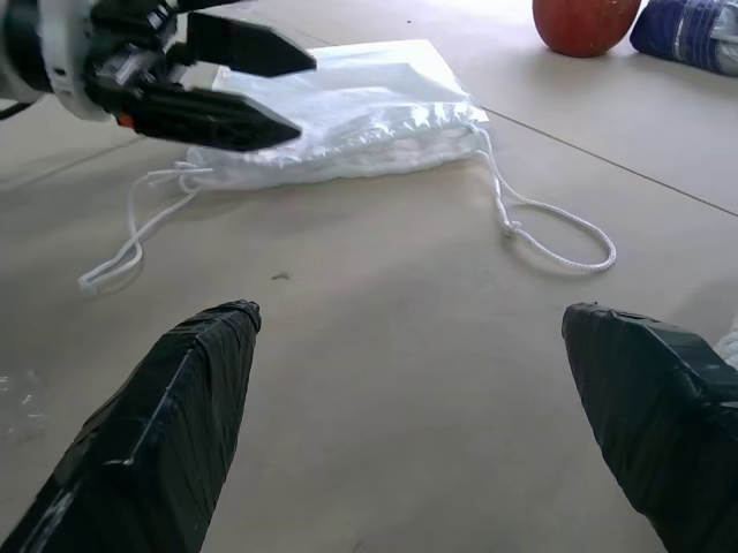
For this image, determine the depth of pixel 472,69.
around 15.6 inches
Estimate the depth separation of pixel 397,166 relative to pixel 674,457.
around 8.6 inches
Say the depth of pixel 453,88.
around 14.2 inches
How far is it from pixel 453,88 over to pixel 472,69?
around 2.0 inches
